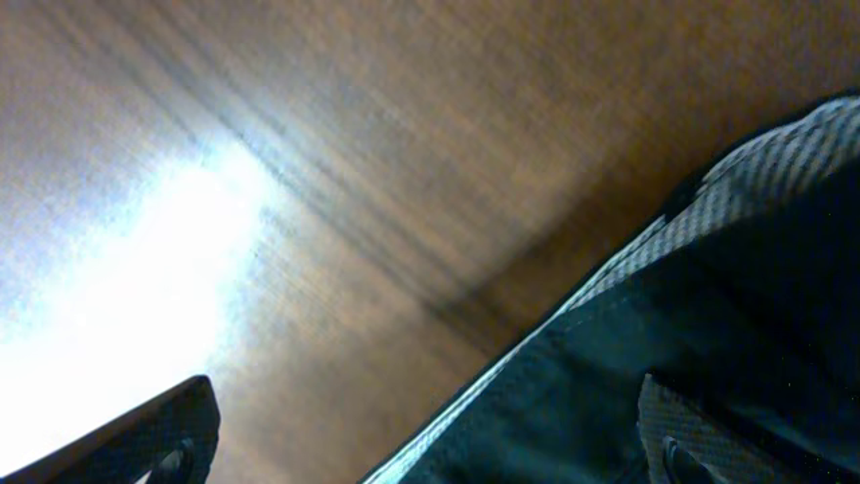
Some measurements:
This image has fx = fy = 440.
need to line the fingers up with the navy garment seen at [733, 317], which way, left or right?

right

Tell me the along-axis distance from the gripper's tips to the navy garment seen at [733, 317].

0.3 inches

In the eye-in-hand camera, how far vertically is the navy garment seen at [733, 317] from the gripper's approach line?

up 0.6 inches

